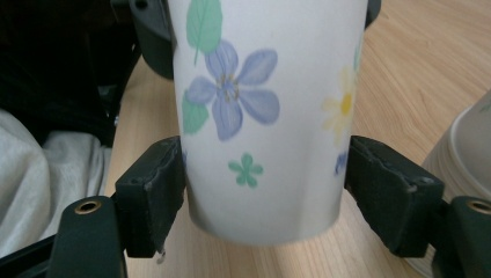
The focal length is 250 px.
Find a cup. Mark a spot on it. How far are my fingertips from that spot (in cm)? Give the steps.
Where the fingertips would meet: at (264, 153), depth ≈ 11.2 cm
Cup: at (266, 52), depth ≈ 5.9 cm
Forward = object depth - fingertip depth = 5.9 - 11.2 = -5.3 cm
Right of the fingertips ≈ -0.4 cm
Down from the fingertips ≈ -2.7 cm
Straight-line distance = √(forward² + right² + down²) = √((-5.3)² + (-0.4)² + (-2.7)²) = 6.0 cm
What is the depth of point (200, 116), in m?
0.084
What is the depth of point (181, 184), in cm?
9.0
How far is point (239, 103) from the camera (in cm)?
6.4
